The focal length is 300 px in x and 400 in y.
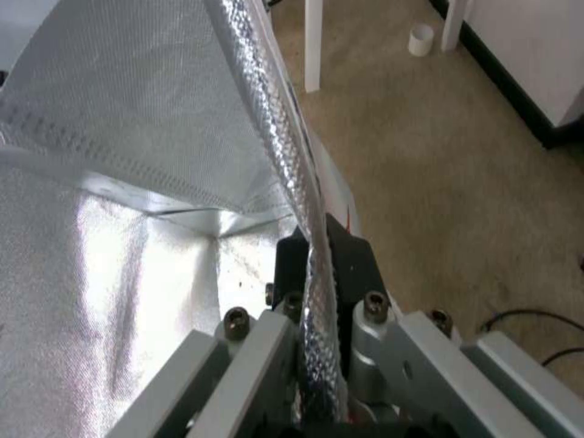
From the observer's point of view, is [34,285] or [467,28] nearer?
[34,285]

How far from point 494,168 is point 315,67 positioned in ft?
1.979

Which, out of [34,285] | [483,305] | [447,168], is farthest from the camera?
[447,168]

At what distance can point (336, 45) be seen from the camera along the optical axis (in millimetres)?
1166

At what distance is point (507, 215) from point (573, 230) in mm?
149

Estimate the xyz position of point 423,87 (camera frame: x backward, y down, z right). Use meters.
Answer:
(-1.020, -0.346, 0.460)

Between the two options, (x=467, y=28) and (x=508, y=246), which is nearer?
(x=508, y=246)

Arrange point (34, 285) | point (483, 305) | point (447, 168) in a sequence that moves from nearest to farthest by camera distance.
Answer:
point (34, 285), point (483, 305), point (447, 168)

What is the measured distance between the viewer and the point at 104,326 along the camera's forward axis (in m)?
0.234

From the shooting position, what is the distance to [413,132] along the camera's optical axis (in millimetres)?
939

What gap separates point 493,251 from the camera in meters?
0.745

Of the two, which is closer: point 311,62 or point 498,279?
point 498,279

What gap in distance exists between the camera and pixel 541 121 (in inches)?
33.74

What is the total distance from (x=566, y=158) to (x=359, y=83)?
0.637 meters

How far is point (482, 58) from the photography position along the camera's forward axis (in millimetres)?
1014

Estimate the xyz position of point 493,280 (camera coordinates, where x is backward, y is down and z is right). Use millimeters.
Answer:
(-712, 110, 493)

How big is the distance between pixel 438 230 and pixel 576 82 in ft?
1.470

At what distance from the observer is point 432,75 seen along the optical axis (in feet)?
3.416

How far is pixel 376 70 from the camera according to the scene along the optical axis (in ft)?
3.552

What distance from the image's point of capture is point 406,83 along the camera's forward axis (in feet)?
3.396

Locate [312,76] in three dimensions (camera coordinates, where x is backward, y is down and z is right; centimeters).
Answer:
(-102.6, -37.5, 7.2)

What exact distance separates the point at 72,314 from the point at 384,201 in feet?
2.478

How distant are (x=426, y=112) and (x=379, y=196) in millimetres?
319
